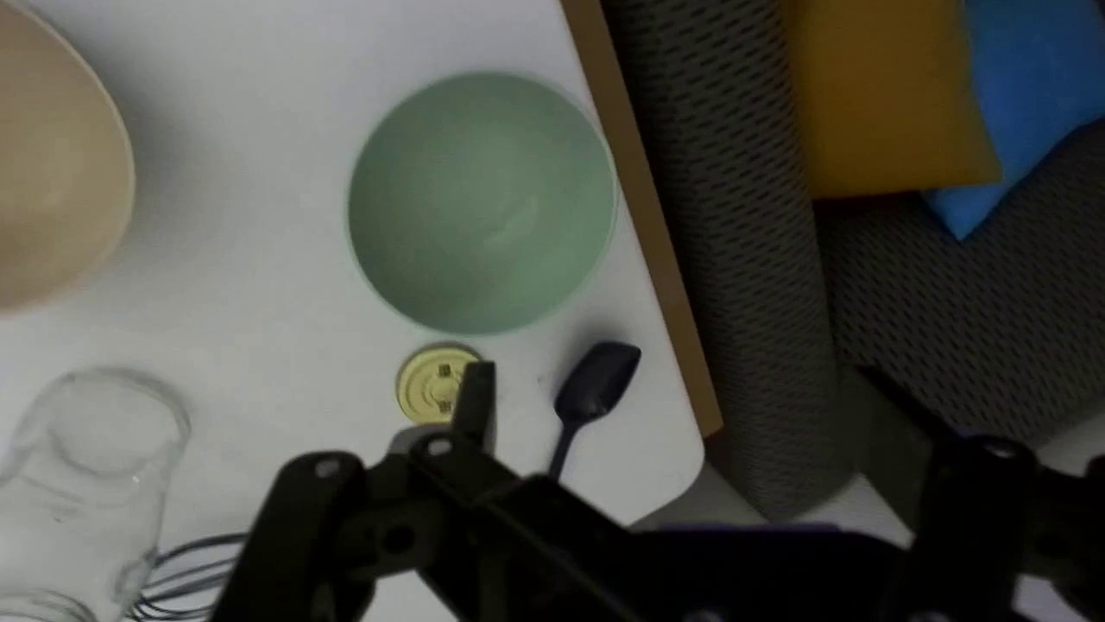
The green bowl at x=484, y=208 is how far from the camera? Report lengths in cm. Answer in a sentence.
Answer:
Relative to the camera, the green bowl at x=484, y=208 sits at a depth of 39.9 cm.
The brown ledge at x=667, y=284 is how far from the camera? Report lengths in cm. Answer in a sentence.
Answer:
Relative to the camera, the brown ledge at x=667, y=284 sits at a depth of 53.4 cm.
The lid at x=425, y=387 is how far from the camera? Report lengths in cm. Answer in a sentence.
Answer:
Relative to the camera, the lid at x=425, y=387 sits at a depth of 44.5 cm.
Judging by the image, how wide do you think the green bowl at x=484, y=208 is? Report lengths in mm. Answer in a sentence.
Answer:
The estimated width of the green bowl at x=484, y=208 is 146 mm.
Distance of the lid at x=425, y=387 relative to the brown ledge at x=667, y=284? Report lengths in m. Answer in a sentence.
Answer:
The actual distance between the brown ledge at x=667, y=284 and the lid at x=425, y=387 is close to 0.220 m.
